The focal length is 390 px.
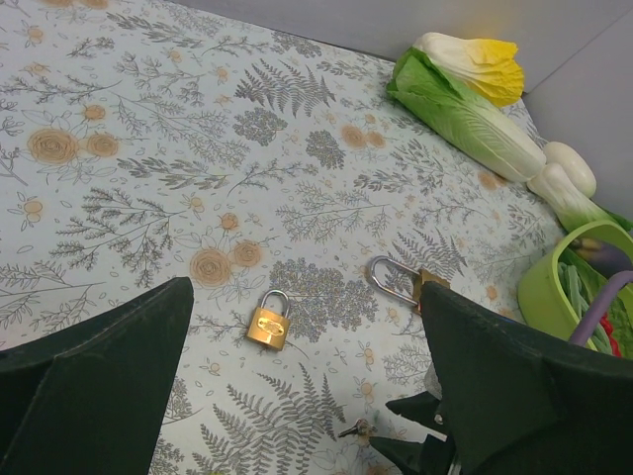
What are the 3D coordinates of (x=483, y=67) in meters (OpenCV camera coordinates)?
(0.296, -0.294, 0.652)

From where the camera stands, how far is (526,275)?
0.55m

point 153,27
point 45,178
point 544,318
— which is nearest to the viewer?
point 45,178

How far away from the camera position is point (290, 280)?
40.7cm

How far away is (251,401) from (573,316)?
39.3cm

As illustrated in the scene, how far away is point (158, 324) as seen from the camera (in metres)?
0.12

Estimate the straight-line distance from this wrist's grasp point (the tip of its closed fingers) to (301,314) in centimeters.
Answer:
25.3

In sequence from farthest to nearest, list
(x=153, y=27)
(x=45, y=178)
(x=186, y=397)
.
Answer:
(x=153, y=27), (x=45, y=178), (x=186, y=397)

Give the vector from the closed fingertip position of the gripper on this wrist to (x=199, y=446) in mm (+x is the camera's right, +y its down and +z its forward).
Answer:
(-86, 146, 158)

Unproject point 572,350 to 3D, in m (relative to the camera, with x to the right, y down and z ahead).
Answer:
(0.056, 0.023, 0.082)

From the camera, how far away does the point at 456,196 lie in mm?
594

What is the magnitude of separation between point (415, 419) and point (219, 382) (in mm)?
179

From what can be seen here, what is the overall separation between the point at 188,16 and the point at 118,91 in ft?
0.56

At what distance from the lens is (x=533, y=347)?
0.08 meters

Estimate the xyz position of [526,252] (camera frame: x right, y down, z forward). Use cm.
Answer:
(34.8, 1.9, 61.4)

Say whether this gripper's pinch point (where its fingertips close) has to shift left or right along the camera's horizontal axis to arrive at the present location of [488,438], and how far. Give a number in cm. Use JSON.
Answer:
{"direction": "right", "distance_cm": 4.5}

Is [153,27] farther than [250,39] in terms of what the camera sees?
No

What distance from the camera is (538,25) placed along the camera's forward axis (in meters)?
0.70

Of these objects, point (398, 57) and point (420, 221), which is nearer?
point (420, 221)

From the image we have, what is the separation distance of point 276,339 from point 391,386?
139mm

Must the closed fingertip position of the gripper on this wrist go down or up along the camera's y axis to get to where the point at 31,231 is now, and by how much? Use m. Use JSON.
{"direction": "up", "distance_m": 0.026}

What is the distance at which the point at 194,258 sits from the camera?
370mm

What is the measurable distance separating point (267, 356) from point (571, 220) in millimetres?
603

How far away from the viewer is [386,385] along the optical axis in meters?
0.41

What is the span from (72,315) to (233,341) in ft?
0.44

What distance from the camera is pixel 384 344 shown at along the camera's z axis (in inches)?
16.73

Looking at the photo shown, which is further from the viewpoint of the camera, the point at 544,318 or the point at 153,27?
the point at 544,318
